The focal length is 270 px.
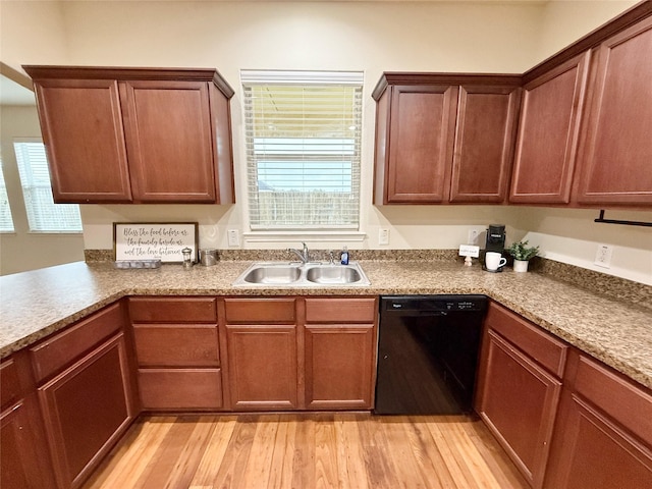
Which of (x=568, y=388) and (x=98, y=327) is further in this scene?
(x=98, y=327)

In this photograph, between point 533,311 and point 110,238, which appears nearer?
point 533,311

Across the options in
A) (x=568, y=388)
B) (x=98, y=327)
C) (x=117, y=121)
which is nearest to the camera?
(x=568, y=388)

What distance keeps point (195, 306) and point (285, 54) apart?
6.08ft

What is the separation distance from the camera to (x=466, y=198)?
1.86 meters

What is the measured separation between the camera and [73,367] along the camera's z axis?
126 cm

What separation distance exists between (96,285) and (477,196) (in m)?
2.46

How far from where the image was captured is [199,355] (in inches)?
66.1

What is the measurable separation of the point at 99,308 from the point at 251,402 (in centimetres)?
103

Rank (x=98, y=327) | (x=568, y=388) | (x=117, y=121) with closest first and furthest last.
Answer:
(x=568, y=388) → (x=98, y=327) → (x=117, y=121)

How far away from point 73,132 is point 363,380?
93.6 inches

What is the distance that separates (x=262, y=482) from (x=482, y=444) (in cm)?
127

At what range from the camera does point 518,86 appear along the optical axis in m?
1.73

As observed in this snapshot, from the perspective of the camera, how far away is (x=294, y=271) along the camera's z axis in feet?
6.93

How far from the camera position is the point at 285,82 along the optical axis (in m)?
2.02

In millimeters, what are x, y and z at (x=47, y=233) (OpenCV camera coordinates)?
(-3853, -148, 3785)

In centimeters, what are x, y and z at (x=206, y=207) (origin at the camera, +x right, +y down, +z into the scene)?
(-94, -29, 216)

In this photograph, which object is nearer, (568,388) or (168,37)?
(568,388)

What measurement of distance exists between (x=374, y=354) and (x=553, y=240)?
4.78ft

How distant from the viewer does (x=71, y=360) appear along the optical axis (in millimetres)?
1254

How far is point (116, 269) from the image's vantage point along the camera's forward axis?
77.4 inches

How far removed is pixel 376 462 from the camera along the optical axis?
4.96 ft

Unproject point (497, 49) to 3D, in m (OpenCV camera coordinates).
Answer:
(1.27, -1.44, 2.03)
